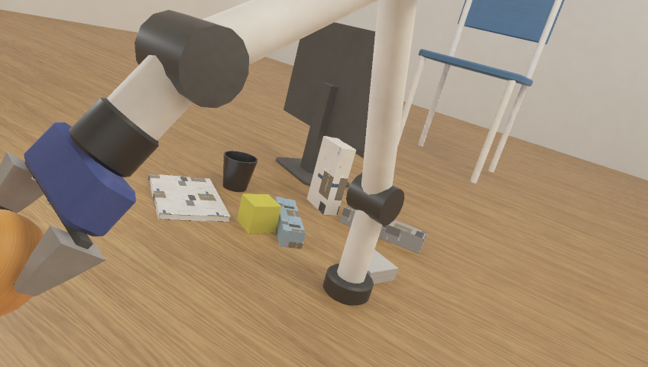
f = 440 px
Camera-wise, the spot at x=521, y=27 or the cube at x=258, y=213, which is closer? -> the cube at x=258, y=213
If I'm looking through this camera, how far away is the book at x=186, y=199? -> 0.95 m
Find the depth of the spot at x=568, y=273. -> 1.15 m
Calculate the distance from the book at x=186, y=199 to the cube at x=258, y=213. -> 0.17 m
What's the depth to the box at x=289, y=224? -> 0.90 m
How far is the box at x=289, y=224 located from the spot at x=318, y=76? -> 0.63 m
is the spot at x=318, y=76 behind the spot at x=455, y=41 depth-wise
Reply YES or NO. -> NO
